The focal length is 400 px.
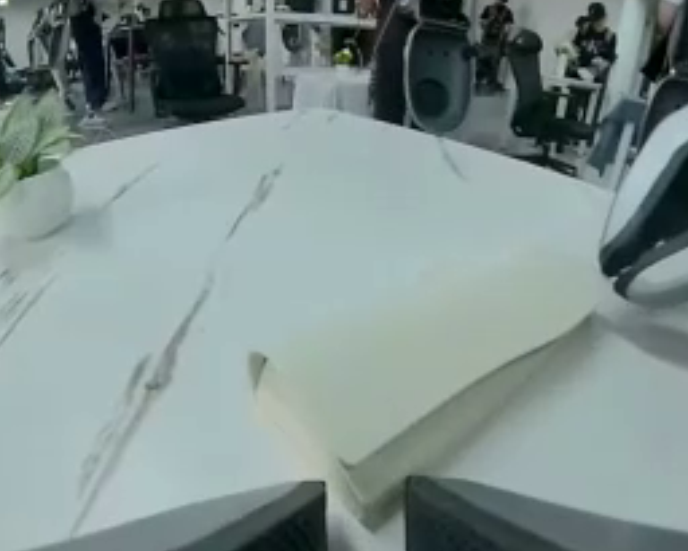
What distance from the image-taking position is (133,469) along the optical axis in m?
0.116

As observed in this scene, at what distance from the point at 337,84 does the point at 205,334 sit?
1999 mm

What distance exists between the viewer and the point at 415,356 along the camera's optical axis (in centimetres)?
15.2

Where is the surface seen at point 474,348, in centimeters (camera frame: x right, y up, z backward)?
(5.3, -2.9, -15.6)

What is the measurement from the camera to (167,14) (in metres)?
2.418

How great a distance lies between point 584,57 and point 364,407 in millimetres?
4565

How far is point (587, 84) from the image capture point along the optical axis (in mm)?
2934

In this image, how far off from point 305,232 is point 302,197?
6.2 cm

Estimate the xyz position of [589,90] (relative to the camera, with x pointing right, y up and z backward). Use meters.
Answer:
(2.094, 1.620, -2.975)

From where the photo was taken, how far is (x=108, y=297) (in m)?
0.193

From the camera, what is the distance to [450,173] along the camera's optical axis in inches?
15.07

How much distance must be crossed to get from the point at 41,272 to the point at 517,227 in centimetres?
31.8

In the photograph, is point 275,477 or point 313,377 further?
point 313,377

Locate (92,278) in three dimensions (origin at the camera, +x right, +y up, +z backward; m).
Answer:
(-0.140, -0.001, -0.206)

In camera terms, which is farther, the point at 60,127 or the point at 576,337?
the point at 60,127

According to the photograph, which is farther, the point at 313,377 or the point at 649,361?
the point at 649,361

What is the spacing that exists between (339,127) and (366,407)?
466 mm

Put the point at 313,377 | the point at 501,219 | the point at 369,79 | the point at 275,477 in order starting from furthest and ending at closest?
the point at 369,79 > the point at 501,219 > the point at 313,377 > the point at 275,477

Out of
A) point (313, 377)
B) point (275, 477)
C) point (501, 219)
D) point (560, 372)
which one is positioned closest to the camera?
point (275, 477)

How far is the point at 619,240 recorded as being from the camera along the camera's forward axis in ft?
0.525

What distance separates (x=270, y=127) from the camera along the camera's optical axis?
20.23 inches

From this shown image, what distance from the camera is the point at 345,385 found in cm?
13.7

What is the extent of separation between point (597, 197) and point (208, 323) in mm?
370
